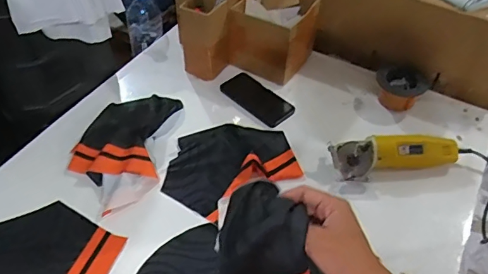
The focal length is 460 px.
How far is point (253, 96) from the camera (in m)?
1.010
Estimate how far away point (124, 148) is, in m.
0.873
